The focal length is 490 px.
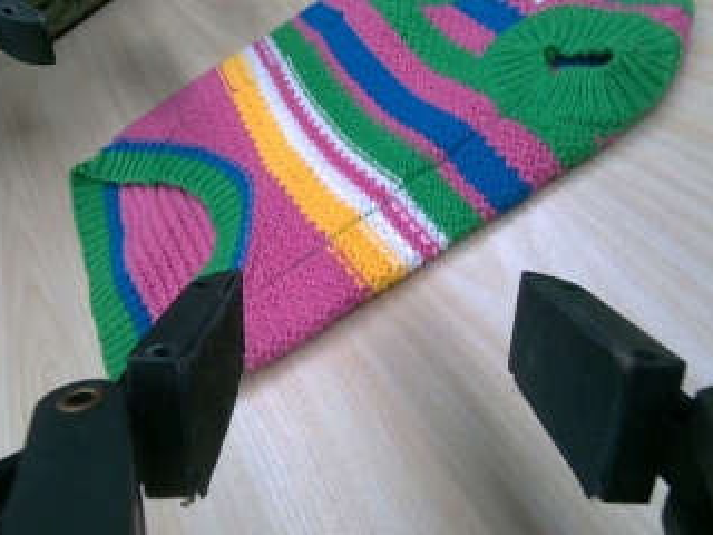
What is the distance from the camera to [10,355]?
0.213 metres

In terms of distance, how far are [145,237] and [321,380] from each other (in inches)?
4.20

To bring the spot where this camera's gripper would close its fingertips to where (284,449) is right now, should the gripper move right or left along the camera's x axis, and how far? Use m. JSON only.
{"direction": "left", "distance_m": 0.027}

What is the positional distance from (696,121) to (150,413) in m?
0.186

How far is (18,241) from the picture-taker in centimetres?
25.0

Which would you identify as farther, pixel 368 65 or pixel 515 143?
pixel 368 65

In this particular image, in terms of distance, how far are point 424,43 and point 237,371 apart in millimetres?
174

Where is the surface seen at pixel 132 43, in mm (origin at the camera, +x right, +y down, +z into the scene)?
(-145, -145, 305)

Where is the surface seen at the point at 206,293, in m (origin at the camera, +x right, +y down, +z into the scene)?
(-0.027, 0.005, 0.087)

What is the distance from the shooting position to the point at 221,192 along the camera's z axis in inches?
8.24

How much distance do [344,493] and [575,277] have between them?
9.7 cm

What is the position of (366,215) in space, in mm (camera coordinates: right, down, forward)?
(3, -19, 179)

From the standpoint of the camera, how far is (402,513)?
0.138m

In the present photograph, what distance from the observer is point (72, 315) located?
8.38 inches

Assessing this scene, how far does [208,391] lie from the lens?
7.5 cm

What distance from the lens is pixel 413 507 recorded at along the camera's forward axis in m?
0.138

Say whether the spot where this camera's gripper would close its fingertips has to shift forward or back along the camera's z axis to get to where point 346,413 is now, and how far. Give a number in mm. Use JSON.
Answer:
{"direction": "forward", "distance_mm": 44}

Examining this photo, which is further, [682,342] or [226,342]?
[682,342]

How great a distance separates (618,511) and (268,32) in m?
0.263

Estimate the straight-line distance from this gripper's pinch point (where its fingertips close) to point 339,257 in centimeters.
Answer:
6.1

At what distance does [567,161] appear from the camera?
0.547 ft

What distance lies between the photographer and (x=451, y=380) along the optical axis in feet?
0.497

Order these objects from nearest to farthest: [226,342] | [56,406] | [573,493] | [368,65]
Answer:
[56,406], [226,342], [573,493], [368,65]

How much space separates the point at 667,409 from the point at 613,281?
90 mm

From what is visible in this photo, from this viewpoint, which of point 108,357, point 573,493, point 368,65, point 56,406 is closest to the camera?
point 56,406

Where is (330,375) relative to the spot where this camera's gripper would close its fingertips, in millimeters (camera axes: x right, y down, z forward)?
(-12, 30, 51)

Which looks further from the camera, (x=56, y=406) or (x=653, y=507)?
(x=653, y=507)
